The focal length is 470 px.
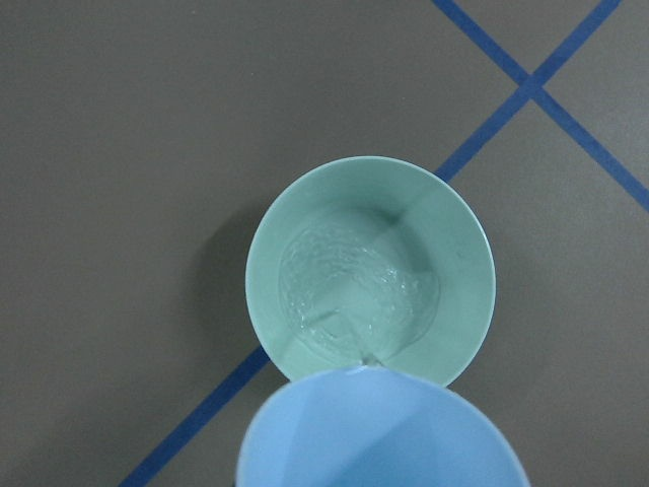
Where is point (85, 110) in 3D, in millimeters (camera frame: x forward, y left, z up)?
(273, 140, 77)

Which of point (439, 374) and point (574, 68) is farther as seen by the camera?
point (574, 68)

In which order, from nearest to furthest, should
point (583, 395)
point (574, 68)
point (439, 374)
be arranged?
point (439, 374) < point (583, 395) < point (574, 68)

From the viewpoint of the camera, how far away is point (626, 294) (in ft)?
0.912

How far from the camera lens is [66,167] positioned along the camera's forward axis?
0.877 ft

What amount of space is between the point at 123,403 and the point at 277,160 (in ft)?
0.522

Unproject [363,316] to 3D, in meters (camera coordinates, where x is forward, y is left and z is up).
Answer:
(0.268, -0.022, -0.043)

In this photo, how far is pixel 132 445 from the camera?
24.9 centimetres

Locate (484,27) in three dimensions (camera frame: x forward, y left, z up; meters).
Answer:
(0.296, -0.101, 0.136)

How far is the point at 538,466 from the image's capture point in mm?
263

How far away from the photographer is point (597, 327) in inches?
10.81

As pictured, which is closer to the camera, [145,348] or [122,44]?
[145,348]

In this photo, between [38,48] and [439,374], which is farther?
[38,48]

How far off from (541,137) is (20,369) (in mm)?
328

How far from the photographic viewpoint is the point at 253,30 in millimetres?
287

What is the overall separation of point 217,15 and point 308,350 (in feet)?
0.685

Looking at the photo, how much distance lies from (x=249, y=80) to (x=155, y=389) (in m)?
0.186

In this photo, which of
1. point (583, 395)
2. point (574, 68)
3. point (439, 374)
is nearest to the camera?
point (439, 374)

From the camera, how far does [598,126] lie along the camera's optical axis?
0.291m

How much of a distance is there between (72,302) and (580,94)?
12.87 inches

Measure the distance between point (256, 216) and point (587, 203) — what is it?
20.1 centimetres

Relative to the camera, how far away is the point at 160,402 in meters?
0.253

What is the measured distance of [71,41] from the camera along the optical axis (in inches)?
10.96
